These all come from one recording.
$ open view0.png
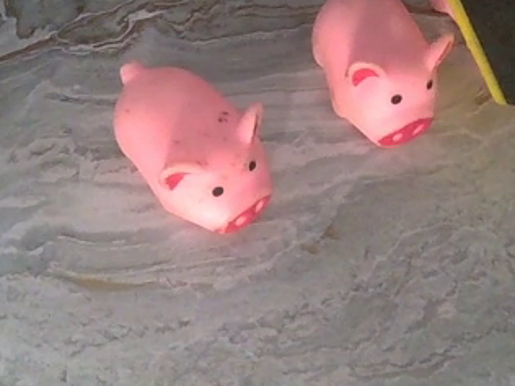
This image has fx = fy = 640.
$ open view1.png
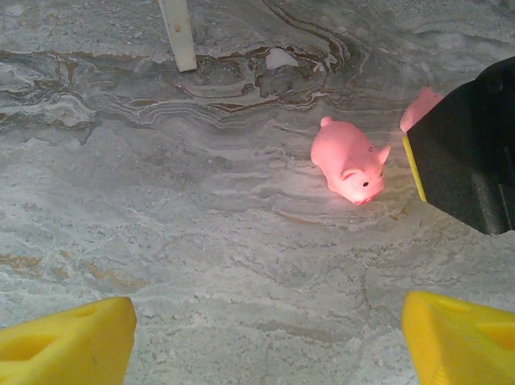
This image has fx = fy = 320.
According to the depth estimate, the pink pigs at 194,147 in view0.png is 15.8 centimeters from the camera.
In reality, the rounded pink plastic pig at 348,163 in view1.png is 4.3 centimeters wide.
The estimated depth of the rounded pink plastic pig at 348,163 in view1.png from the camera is 16.2 centimeters.
